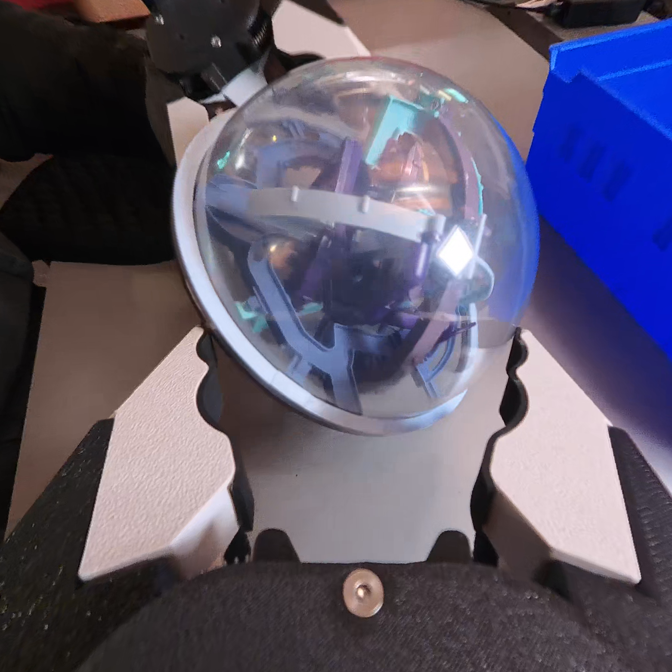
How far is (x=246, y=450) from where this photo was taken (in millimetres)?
213

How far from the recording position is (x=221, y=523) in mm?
67

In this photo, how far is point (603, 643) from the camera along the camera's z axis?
40 mm

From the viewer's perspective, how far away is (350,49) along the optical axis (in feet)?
0.62

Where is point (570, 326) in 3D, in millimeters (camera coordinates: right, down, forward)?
(168, -6, 232)

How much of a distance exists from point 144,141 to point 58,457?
27.8cm

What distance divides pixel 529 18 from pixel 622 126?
1.465 ft

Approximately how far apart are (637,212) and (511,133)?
20.2 centimetres

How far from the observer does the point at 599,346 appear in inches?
8.71

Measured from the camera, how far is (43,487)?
215 mm

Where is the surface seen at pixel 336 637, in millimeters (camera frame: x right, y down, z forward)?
(0, 40, 44)

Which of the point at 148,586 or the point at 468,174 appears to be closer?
the point at 148,586

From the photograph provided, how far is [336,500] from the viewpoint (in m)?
0.19

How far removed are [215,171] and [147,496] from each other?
102 mm

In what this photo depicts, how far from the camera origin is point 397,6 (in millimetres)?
536

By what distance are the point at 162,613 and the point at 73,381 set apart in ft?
0.83

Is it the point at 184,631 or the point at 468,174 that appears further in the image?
the point at 468,174

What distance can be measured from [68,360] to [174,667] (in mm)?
275

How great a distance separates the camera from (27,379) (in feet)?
0.86

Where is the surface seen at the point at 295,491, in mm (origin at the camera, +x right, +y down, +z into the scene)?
(-21, 90, 197)
